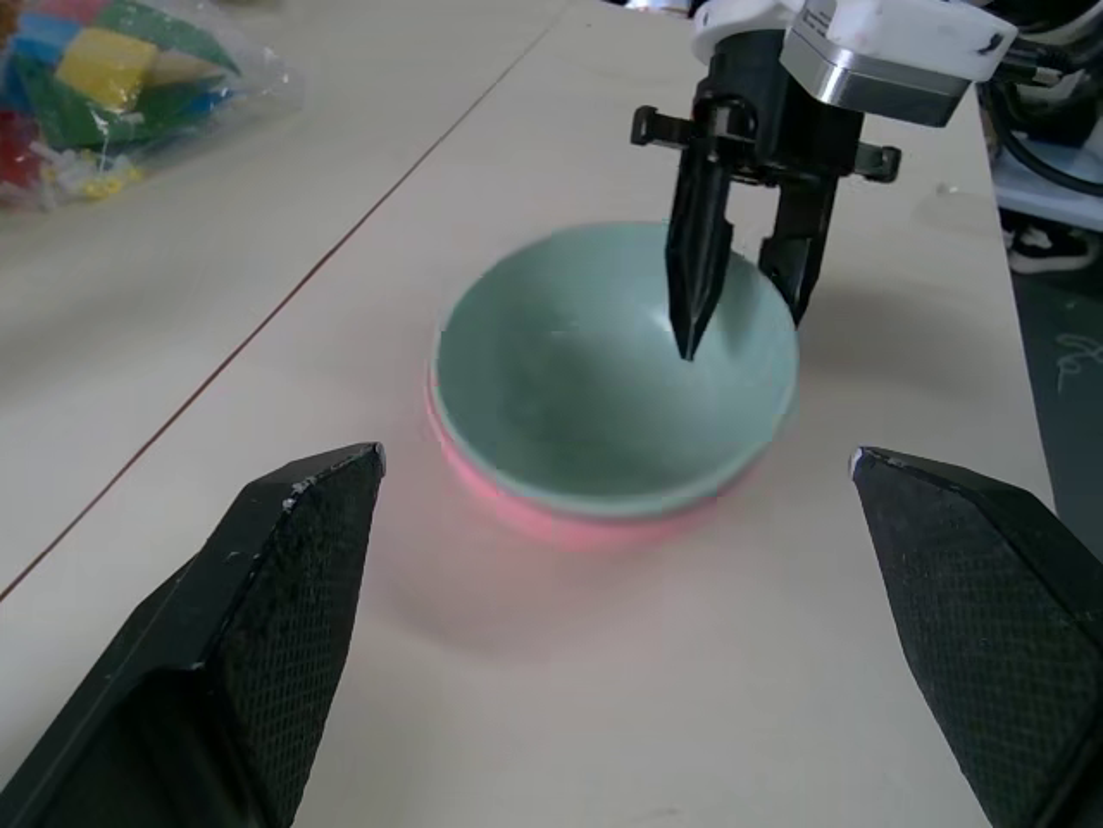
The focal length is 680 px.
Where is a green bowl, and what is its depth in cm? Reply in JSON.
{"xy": [564, 392], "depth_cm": 27.6}
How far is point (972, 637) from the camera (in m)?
0.073
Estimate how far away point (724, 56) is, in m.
0.219
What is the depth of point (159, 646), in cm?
5.7
